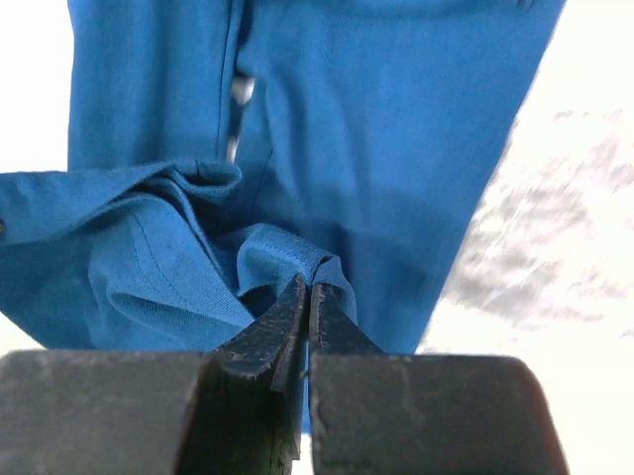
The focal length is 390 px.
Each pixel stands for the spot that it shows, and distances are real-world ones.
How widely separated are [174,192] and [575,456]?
23.0 cm

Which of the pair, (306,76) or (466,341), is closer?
(306,76)

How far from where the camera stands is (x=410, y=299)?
18.8 cm

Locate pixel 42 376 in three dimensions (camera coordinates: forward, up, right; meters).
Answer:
(0.033, -0.012, -0.024)

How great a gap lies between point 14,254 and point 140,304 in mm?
55

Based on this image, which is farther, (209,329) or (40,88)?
(40,88)

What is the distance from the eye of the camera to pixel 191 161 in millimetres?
150

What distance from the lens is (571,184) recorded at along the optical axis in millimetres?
157

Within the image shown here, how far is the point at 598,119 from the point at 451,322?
0.106 metres

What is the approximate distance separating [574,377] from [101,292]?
0.724 feet

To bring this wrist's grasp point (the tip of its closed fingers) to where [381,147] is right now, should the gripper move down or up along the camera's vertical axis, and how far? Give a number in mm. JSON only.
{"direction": "up", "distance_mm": 56}

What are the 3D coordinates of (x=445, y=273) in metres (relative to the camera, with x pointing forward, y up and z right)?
(0.181, -0.018, 0.056)

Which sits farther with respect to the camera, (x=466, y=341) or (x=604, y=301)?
(x=466, y=341)

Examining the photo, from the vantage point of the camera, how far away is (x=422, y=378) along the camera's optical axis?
0.106 feet

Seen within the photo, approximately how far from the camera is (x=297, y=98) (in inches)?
6.50

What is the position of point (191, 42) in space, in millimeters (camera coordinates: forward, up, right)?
(169, 85, -58)

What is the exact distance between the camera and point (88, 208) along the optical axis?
14.7 centimetres

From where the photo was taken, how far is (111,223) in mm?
158

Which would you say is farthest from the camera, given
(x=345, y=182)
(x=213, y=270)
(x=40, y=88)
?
(x=40, y=88)

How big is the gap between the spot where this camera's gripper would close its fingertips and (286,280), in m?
0.010

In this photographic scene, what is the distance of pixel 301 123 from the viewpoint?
0.168 metres

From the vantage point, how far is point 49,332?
0.180 metres

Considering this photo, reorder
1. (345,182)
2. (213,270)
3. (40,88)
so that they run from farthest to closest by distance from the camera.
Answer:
1. (40,88)
2. (345,182)
3. (213,270)

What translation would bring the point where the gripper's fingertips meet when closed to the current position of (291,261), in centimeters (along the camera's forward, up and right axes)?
(-1.1, 0.9, -0.6)

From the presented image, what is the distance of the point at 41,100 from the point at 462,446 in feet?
0.870

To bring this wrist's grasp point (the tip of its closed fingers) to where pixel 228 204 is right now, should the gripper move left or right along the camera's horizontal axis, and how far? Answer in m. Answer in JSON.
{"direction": "left", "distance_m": 0.036}

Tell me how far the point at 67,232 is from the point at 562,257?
0.205 metres
